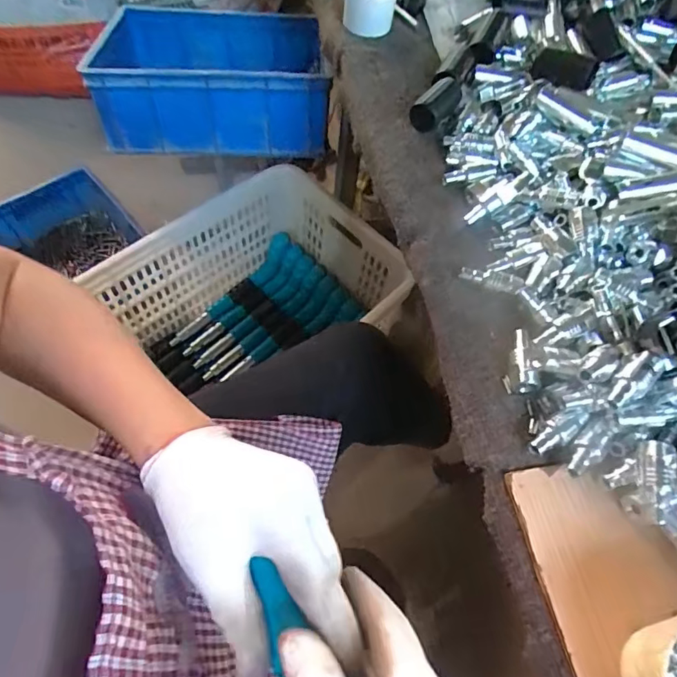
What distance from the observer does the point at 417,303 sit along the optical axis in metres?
1.076

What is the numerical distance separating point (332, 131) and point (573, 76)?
42.4 cm

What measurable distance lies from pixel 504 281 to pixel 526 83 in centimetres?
29.3

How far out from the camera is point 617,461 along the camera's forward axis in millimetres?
358

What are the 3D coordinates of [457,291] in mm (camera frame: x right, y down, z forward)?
(107, -43, 439)

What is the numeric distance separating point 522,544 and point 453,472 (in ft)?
1.969

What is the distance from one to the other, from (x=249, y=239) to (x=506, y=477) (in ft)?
2.494

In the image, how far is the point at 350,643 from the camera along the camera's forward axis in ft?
0.802

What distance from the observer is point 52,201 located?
3.532 ft

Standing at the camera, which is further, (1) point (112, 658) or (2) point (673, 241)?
(2) point (673, 241)

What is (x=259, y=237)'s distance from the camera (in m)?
1.008

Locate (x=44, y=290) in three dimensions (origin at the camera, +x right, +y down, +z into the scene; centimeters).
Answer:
(-20.9, -3.4, 33.7)

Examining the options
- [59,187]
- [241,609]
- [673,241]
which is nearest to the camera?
[241,609]

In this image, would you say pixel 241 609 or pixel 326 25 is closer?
pixel 241 609

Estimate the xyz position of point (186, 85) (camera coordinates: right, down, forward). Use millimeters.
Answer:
(-237, -394, 738)

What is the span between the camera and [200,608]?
0.315m

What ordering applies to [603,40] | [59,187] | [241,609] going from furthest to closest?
1. [59,187]
2. [603,40]
3. [241,609]

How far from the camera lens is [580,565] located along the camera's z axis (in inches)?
13.14

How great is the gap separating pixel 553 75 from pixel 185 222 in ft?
1.900

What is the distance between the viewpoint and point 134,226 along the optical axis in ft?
3.735

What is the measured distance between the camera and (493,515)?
361mm

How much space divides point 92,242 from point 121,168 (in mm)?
345

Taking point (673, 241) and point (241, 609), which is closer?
point (241, 609)
